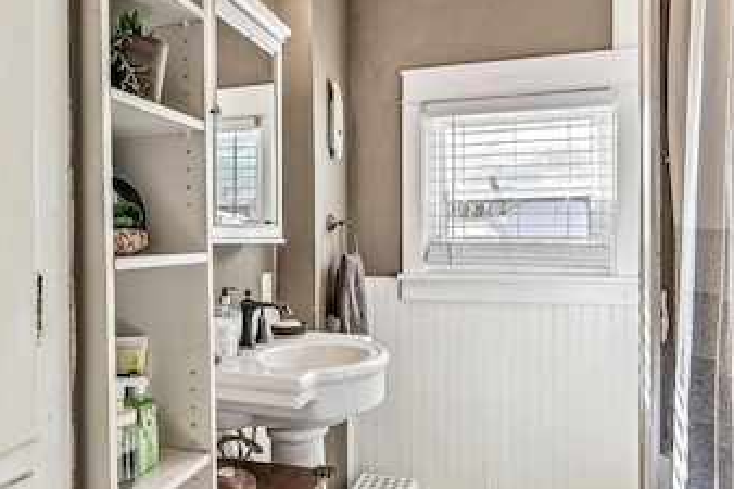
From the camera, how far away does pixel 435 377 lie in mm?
2626

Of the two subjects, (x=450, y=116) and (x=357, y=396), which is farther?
(x=450, y=116)

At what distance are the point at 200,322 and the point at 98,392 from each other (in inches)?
12.6

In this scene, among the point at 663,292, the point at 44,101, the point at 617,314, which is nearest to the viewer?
the point at 44,101

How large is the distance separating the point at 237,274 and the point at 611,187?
1483 mm

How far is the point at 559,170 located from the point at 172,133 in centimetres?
184

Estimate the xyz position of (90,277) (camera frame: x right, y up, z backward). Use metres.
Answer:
(-0.38, -0.04, -0.81)

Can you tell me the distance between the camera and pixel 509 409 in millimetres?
2559

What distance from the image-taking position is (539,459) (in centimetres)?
254

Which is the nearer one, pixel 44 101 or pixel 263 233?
pixel 44 101

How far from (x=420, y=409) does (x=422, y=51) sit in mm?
1507

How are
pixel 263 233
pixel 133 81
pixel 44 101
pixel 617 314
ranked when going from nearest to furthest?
pixel 44 101
pixel 133 81
pixel 263 233
pixel 617 314

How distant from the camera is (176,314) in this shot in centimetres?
113

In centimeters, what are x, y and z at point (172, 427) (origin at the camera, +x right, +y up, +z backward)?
(-37, -34, -114)

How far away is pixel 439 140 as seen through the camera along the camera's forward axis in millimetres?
2692

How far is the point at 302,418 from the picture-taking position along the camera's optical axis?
5.20ft

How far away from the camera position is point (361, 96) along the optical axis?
9.03 feet

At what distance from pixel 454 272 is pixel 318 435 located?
1.04m

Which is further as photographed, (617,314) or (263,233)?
(617,314)

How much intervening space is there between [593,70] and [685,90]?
1.35m

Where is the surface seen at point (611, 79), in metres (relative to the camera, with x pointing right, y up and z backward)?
(0.91, 0.63, -2.50)

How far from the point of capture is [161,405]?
1.14 m

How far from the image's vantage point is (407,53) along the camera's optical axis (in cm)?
270
